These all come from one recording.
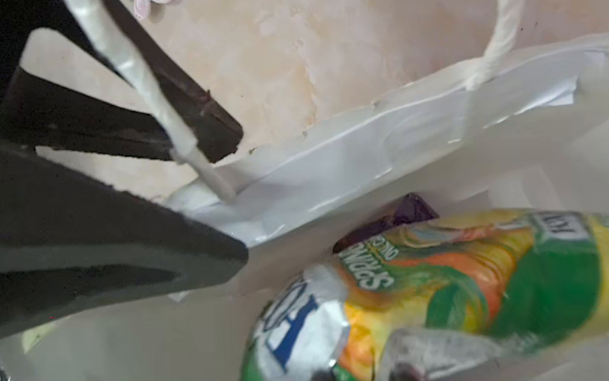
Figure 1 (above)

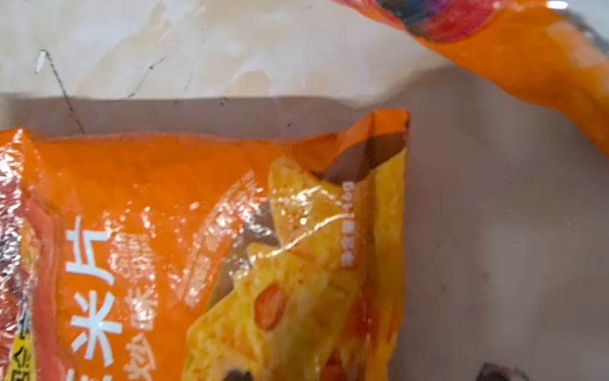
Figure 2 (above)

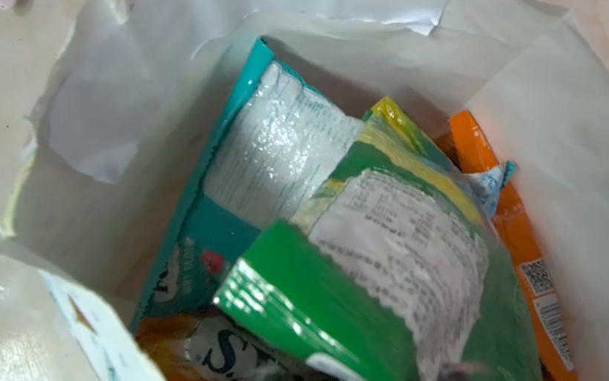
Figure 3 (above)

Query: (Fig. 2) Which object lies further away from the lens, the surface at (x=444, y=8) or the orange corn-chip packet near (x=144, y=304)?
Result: The orange corn-chip packet near (x=144, y=304)
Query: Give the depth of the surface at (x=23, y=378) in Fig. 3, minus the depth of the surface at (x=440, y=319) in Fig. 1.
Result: 22.8 centimetres
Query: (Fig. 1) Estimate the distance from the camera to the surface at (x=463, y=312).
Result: 12.8 centimetres
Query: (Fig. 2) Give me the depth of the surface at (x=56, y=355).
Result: 14.4 centimetres
